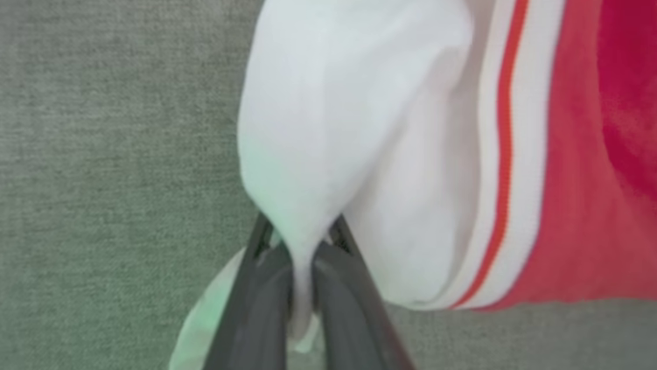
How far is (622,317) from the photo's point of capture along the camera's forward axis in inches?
6.51

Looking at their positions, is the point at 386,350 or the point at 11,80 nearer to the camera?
the point at 386,350

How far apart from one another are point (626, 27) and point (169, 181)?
0.483 ft

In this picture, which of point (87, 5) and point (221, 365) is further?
point (87, 5)

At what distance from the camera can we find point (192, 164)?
12.0cm

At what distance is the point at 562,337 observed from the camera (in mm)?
161

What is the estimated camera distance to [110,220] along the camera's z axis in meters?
0.118

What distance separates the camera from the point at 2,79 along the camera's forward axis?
108 millimetres

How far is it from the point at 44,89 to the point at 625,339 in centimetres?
21.0

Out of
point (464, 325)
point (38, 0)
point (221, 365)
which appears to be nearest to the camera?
point (221, 365)

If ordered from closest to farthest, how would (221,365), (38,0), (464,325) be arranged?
1. (221,365)
2. (38,0)
3. (464,325)

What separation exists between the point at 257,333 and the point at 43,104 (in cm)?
9.2

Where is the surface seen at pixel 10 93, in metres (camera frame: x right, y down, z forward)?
(-0.087, -0.024, 0.108)

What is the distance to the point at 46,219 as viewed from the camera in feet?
0.377

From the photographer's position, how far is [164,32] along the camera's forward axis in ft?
0.372

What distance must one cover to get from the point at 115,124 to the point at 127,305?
52mm

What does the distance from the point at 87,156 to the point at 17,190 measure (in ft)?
0.068

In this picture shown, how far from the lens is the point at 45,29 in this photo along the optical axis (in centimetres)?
10.8

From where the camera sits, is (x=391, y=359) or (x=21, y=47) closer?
(x=391, y=359)

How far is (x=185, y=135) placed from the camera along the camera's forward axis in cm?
11.8

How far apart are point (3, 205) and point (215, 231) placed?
0.058m

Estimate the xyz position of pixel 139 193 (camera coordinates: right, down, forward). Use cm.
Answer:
(-5.3, 0.3, 11.8)

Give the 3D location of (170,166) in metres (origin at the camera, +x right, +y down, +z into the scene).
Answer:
(-0.045, -0.005, 0.119)
